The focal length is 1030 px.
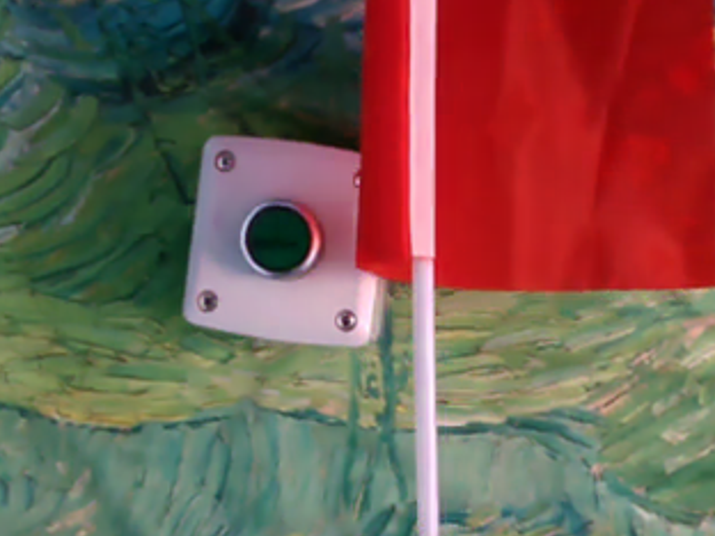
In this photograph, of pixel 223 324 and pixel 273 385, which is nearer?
pixel 223 324

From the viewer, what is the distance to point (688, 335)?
439 mm

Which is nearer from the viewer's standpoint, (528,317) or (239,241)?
(239,241)

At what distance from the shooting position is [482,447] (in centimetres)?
44.8

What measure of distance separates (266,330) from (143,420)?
10.8 cm

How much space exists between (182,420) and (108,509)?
51mm

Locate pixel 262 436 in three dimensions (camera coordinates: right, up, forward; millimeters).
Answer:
(-42, -74, 459)

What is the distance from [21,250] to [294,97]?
0.455ft

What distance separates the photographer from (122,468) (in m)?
0.46

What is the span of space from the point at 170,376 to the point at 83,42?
0.500ft

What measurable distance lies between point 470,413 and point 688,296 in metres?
0.11

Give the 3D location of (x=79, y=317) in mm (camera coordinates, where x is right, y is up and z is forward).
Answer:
(-123, -22, 470)

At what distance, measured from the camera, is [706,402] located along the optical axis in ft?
1.43

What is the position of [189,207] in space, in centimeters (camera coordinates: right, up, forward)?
(-7.4, 2.7, 46.6)

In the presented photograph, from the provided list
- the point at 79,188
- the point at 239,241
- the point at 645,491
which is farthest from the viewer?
the point at 79,188

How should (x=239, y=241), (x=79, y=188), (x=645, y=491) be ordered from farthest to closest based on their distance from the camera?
(x=79, y=188) > (x=645, y=491) > (x=239, y=241)

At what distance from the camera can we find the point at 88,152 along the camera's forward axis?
47.1cm

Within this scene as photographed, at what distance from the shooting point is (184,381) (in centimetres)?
46.4

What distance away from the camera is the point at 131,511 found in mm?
463

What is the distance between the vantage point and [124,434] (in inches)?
18.30

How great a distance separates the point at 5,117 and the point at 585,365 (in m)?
0.28

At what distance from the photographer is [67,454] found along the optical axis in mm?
468
